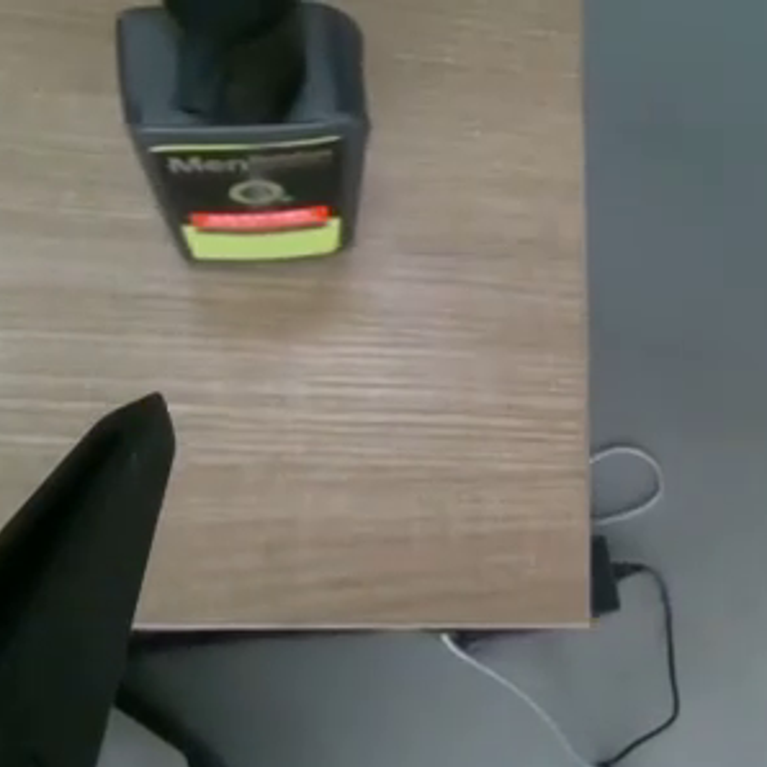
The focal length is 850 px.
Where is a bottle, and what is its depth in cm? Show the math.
Location: (243, 81)
Edge pixels: (130, 133), (367, 124)
Size in pixels = √((367 − 130)² + (133 − 124)²) = 237 px
Physical size ≈ 6.3 cm
Distance from the camera = focal length × physical size / size in pixels = 850 × 6.3 / 237 = 22.6 cm
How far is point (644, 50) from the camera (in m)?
1.286
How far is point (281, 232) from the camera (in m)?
0.298
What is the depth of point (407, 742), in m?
1.091
